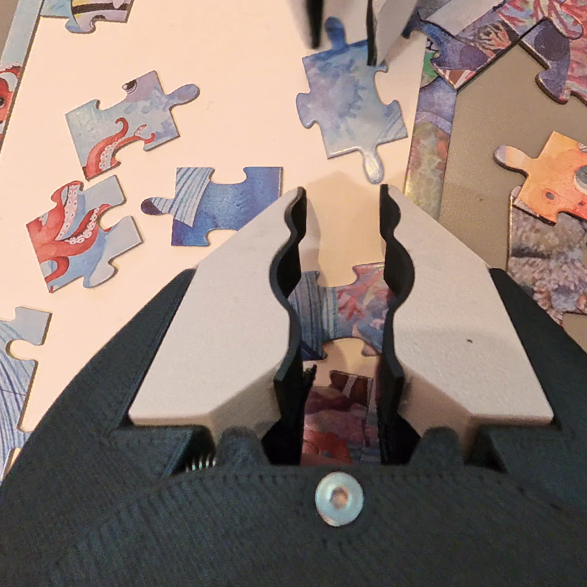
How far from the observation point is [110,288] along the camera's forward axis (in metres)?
0.18

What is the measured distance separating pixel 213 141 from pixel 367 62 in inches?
2.94

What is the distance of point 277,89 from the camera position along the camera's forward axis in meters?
0.16

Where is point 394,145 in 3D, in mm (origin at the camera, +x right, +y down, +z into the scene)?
(41, -61, 146)

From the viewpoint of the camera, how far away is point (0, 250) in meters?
0.19

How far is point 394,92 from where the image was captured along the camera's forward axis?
0.14 m

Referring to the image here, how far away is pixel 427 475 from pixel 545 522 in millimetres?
14

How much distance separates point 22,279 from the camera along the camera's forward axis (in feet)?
0.62

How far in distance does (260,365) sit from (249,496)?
23 mm

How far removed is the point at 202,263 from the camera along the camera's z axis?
99 mm

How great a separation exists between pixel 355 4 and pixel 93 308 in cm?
17.3

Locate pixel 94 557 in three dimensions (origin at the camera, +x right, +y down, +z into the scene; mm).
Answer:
(-22, 29, 53)

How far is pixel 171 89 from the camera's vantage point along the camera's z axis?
0.17 m

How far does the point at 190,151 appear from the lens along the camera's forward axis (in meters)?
0.17

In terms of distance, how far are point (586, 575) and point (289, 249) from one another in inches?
3.11

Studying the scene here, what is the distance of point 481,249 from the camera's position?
0.14 metres

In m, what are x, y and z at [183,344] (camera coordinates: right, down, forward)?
(-0.021, 0.009, 0.081)
